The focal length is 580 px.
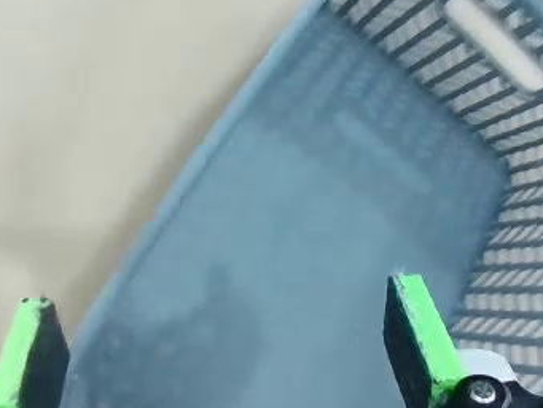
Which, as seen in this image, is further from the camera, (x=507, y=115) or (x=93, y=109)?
(x=507, y=115)

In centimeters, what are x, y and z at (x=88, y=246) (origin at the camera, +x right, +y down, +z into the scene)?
(-10.0, 2.4, 30.6)

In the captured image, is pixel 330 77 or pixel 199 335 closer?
pixel 199 335

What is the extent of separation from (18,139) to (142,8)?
0.107 m

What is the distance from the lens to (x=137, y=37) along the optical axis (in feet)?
1.070

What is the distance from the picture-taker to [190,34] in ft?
1.110

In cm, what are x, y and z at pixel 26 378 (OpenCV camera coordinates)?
(-4.8, 3.4, 10.2)

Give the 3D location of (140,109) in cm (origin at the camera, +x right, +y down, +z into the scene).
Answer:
(-7.6, -5.3, 32.3)

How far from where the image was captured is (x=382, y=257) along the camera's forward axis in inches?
14.32

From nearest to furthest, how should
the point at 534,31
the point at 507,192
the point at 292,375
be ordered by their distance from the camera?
the point at 534,31, the point at 292,375, the point at 507,192

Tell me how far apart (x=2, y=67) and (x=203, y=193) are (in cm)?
13.7

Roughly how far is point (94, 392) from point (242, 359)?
0.087 meters

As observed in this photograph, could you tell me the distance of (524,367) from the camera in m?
0.292

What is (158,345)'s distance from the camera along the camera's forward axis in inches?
12.14

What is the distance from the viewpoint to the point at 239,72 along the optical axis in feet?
1.138

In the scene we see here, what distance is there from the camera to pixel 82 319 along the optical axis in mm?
299

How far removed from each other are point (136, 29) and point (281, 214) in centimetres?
14.0

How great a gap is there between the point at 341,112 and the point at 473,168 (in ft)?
0.366

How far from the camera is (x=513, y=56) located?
331 mm

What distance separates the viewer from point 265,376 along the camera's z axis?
328mm

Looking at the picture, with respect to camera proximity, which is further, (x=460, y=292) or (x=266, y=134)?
(x=460, y=292)

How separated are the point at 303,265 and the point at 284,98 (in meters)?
0.103

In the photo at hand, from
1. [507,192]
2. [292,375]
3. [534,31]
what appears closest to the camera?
[534,31]
